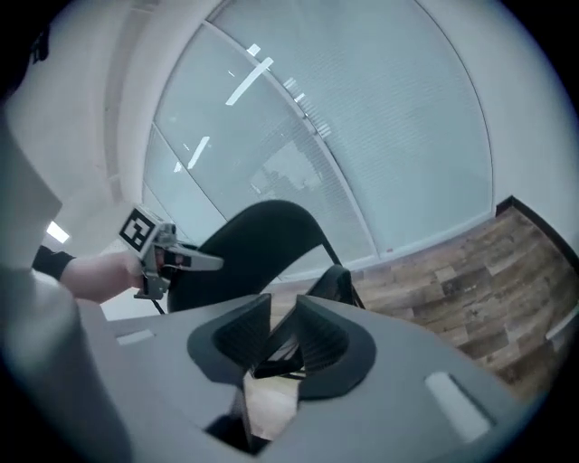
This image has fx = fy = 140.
[request] Please report the distance between the lens and the surface at (284, 157).
Options: 57.7 inches | 19.8 inches | 33.8 inches | 11.6 inches
[reply] 33.8 inches
[request] Quick check: how far is the surface at (289, 214) from the surface at (284, 157)?
Options: 52.6 inches | 8.3 inches | 28.4 inches | 15.4 inches
[reply] 28.4 inches
[request] Estimate the camera's range to the surface at (289, 214).
Options: 4.1 inches | 11.8 inches | 6.9 inches | 2.4 inches
[reply] 11.8 inches
[request] At what distance from the camera does the surface at (280, 292) appear?
Options: 24.2 inches | 61.9 inches | 15.1 inches | 38.7 inches
[reply] 61.9 inches
[request] The surface at (329, 211) vs the surface at (279, 298), which is nearer the lens?
Options: the surface at (279, 298) | the surface at (329, 211)
[reply] the surface at (329, 211)
[request] Which is the more faraway one, the surface at (220, 194) or the surface at (309, 202)?
Options: the surface at (220, 194) | the surface at (309, 202)
[reply] the surface at (220, 194)
